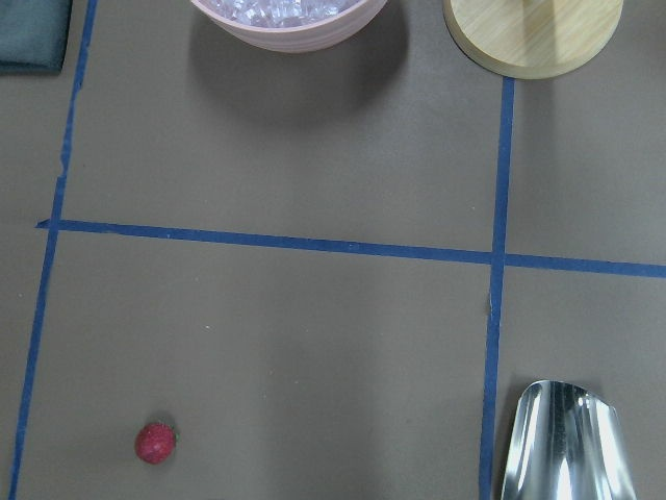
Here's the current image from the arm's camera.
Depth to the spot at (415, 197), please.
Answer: 41.0 cm
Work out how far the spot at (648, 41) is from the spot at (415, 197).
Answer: 23.6 cm
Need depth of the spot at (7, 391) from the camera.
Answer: 43.1 cm
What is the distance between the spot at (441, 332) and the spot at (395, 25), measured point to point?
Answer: 27.3 cm
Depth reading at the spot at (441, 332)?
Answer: 39.5 cm
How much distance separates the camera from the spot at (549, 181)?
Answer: 39.9 cm
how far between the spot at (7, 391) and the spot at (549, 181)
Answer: 50.8 cm
